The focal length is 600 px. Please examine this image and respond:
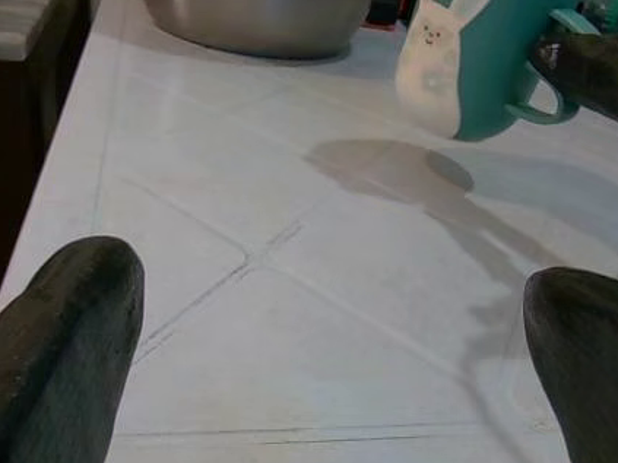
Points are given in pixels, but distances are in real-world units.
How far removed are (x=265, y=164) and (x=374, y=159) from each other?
7.6 cm

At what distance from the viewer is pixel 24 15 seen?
0.51 metres

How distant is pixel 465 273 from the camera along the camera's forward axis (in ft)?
0.92

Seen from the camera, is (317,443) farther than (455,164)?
No

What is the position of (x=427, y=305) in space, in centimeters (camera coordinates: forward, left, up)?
(25.1, -5.0, -3.1)

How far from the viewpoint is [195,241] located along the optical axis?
0.26 meters

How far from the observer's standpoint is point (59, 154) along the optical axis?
12.09 inches

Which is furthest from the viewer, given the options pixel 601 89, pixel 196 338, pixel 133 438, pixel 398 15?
pixel 398 15

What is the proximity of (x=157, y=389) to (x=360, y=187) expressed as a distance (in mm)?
190

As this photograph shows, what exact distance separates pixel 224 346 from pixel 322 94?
318mm

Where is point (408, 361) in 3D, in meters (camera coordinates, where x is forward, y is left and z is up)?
(0.218, -0.036, -0.048)

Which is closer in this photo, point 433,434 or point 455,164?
point 433,434

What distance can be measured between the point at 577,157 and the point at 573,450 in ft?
1.38

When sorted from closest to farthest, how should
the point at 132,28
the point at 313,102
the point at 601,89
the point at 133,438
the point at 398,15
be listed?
the point at 133,438 < the point at 601,89 < the point at 313,102 < the point at 132,28 < the point at 398,15

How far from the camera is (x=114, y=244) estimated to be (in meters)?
0.09

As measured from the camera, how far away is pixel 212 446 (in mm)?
168

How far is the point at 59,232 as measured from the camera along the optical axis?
0.24 meters

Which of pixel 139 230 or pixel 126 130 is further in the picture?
pixel 126 130

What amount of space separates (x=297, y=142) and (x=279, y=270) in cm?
15.0

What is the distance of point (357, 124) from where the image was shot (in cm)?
43.2

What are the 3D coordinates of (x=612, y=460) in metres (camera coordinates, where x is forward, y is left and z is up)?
(0.077, -0.039, -0.030)

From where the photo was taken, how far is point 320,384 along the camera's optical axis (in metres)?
0.20

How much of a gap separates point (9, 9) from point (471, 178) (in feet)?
1.40
